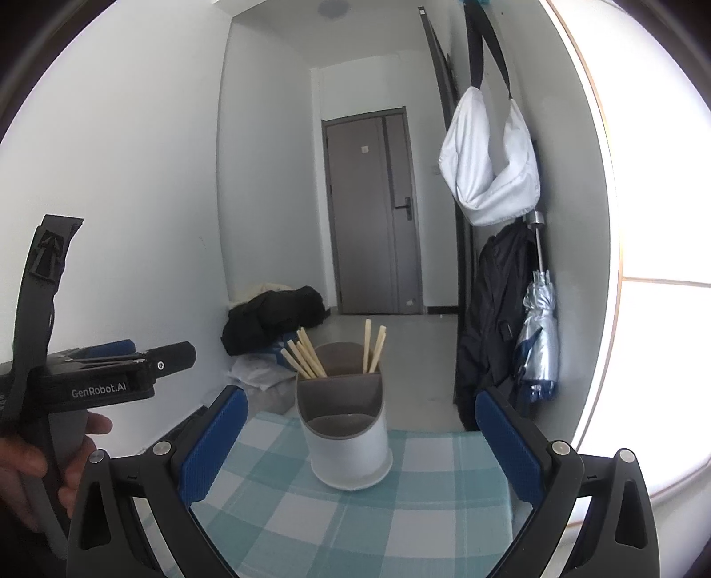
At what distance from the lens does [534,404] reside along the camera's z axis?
458mm

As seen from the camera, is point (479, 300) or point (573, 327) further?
point (479, 300)

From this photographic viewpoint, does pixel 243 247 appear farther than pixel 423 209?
No

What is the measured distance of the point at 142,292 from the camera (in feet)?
2.671

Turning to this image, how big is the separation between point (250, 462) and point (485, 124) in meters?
0.755

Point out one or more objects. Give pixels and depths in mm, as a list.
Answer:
- holder (349, 440): 279 mm

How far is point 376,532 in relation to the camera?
0.772 ft

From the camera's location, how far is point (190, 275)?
42.08 inches

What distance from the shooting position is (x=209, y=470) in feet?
0.223

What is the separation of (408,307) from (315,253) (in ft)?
3.350

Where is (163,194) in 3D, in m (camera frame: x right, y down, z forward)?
(-0.855, -0.487, 0.866)

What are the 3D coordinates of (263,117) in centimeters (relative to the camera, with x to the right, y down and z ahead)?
(-71.2, -136.3, 151.1)

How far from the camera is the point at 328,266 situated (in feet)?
8.734

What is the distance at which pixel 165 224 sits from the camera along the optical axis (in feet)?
2.967

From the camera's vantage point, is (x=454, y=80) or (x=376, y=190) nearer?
(x=454, y=80)

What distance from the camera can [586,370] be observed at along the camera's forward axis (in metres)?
0.286

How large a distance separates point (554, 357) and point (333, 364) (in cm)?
36.1

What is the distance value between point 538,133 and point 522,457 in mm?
556
